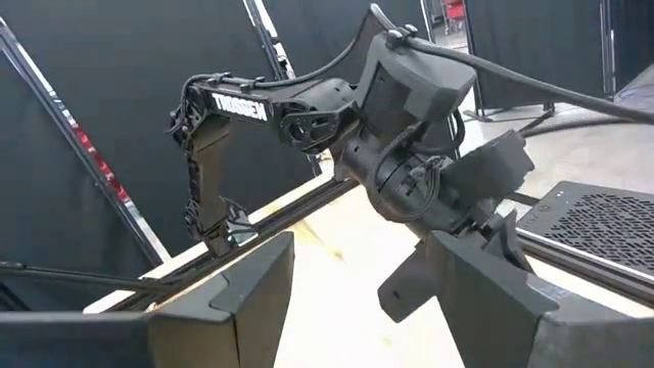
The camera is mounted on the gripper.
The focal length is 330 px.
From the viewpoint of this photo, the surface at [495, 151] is 226 mm away.
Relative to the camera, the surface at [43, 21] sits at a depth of 1105 mm.
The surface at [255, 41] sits 1435 mm from the camera.
